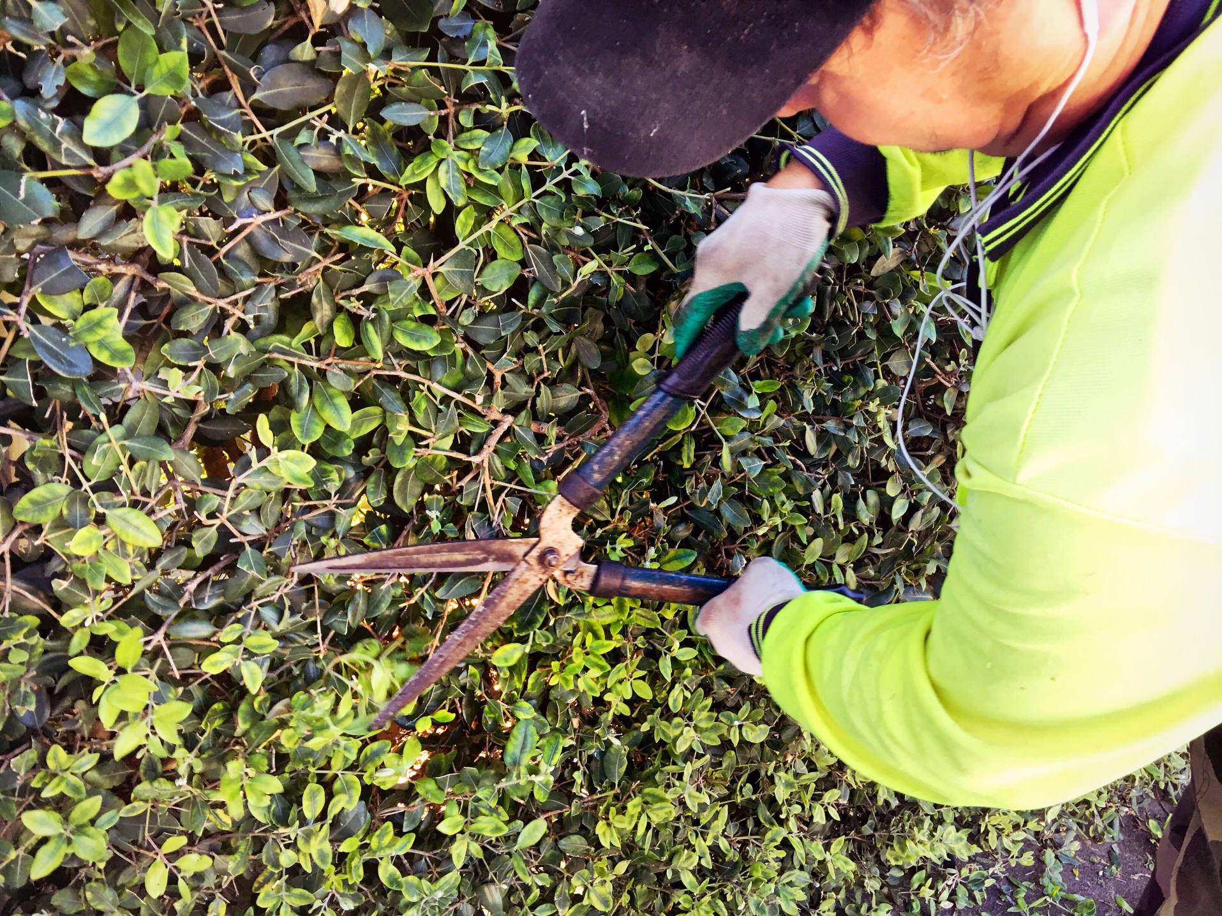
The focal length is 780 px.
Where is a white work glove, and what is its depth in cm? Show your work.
Pixel: (759, 265)
Endpoints: (681, 356), (819, 191)
Apparent span = √((819 - 681)² + (356 - 191)²) = 215 px
Physical span ≈ 18.4 cm
Depth = focal length × physical span / apparent span = 780 × 18.4 / 215 = 66.8 cm
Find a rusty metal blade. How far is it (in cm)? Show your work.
Pixel: (429, 557)
Endpoints: (292, 569), (536, 543)
Apparent span = √((536 - 292)² + (569 - 543)²) = 245 px
Physical span ≈ 20.0 cm
Depth = focal length × physical span / apparent span = 780 × 20.0 / 245 = 63.7 cm
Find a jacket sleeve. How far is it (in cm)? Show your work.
Pixel: (886, 176)
Endpoints: (793, 154), (996, 176)
Apparent span = √((996 - 793)² + (176 - 154)²) = 204 px
Physical span ≈ 18.2 cm
Depth = focal length × physical span / apparent span = 780 × 18.2 / 204 = 69.6 cm
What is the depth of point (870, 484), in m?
0.897
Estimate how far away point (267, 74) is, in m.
0.537
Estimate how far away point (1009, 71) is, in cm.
44.7
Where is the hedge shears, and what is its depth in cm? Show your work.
Pixel: (558, 530)
Endpoints: (371, 724), (737, 354)
Apparent span = √((737 - 371)² + (724 - 354)²) = 520 px
Physical span ≈ 43.3 cm
Depth = focal length × physical span / apparent span = 780 × 43.3 / 520 = 65.0 cm
